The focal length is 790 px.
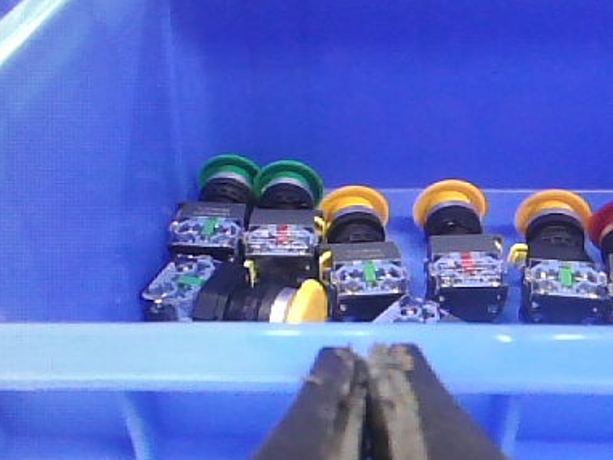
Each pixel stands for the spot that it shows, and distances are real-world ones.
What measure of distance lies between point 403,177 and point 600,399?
31.8 centimetres

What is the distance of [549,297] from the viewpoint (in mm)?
347

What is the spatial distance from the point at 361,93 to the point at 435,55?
0.04 m

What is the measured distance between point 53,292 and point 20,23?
90 mm

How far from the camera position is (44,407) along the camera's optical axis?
15.6 cm

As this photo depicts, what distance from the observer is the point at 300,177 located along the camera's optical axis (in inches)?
16.76

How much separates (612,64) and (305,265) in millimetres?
197

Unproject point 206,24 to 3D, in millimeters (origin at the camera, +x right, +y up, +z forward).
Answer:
(-52, 106, 415)

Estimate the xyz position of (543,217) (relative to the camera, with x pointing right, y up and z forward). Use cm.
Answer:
(11.8, 0.6, 38.9)

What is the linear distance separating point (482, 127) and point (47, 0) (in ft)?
0.80

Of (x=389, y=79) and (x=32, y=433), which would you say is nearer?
(x=32, y=433)

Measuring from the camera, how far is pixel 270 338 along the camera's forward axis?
0.474 ft

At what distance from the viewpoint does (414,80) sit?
425mm

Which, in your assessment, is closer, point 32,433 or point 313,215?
point 32,433

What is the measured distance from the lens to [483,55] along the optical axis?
414 millimetres

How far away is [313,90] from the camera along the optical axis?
43.3cm

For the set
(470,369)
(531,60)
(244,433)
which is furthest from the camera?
(531,60)

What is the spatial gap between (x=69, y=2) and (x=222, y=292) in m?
0.13

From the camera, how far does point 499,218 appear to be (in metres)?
0.44

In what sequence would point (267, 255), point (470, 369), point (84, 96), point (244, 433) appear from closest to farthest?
1. point (470, 369)
2. point (244, 433)
3. point (84, 96)
4. point (267, 255)

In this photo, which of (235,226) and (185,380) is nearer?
(185,380)

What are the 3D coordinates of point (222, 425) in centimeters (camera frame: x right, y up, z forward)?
(-1.6, -3.8, 15.8)

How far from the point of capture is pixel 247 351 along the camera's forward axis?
0.469 feet
